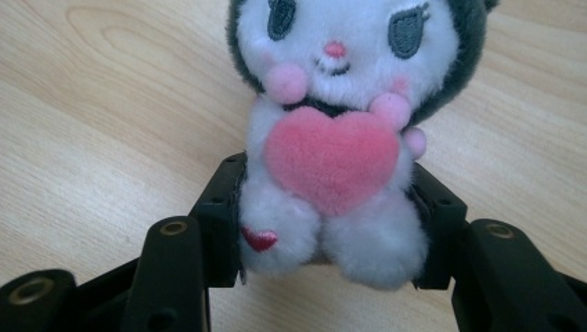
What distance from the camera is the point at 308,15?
0.06 m

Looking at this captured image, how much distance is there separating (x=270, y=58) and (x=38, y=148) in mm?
146

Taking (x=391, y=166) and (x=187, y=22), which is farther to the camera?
(x=187, y=22)

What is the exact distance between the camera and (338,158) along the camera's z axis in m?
0.06

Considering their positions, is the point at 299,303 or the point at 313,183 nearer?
the point at 313,183

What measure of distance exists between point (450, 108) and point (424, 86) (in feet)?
0.35

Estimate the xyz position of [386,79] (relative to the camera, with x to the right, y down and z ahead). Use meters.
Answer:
(0.019, -0.018, 0.062)

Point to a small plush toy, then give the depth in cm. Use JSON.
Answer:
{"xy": [339, 139], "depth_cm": 6.0}

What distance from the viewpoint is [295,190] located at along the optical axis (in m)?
0.07

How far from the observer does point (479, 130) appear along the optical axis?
15.4cm

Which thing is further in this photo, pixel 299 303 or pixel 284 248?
pixel 299 303

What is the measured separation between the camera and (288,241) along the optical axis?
6.6 centimetres

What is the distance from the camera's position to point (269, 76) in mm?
66

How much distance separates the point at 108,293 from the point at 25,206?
12.0 cm

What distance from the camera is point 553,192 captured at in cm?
15.2

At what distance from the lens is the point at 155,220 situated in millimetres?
146

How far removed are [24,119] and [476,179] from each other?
22.8 cm

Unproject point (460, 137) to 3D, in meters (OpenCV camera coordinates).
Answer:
(0.086, -0.014, 0.153)
